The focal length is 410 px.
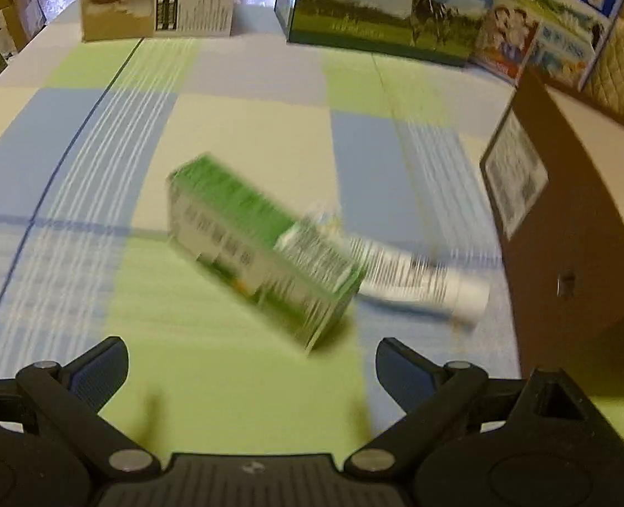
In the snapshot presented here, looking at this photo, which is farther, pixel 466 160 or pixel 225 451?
pixel 466 160

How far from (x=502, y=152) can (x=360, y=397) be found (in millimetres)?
255

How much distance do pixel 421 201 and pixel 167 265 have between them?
209 mm

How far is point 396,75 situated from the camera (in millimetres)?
481

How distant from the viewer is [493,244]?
326mm

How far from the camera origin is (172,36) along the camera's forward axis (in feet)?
1.396

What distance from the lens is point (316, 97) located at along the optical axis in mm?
401

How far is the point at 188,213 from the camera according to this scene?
0.728 feet

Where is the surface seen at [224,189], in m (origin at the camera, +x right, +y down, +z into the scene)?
(-0.046, -0.034, 0.216)

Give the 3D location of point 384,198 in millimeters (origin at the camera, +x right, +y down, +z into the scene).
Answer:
(59, -44, 328)

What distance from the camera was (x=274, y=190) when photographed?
304 mm

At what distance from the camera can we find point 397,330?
254mm

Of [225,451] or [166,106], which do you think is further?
[166,106]

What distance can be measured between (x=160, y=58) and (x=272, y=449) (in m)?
0.398

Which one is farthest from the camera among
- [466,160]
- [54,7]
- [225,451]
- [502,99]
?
[54,7]

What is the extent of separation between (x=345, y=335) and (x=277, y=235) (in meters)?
0.079

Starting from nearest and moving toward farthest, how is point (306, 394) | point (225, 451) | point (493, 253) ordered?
point (225, 451) < point (306, 394) < point (493, 253)

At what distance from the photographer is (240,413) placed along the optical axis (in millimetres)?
200

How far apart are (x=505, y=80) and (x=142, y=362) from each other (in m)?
0.647

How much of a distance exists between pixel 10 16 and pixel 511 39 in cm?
100.5

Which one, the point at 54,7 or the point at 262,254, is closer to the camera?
the point at 262,254

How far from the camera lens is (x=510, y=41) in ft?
1.743

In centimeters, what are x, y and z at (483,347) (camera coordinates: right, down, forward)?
(11.9, 6.3, 26.1)
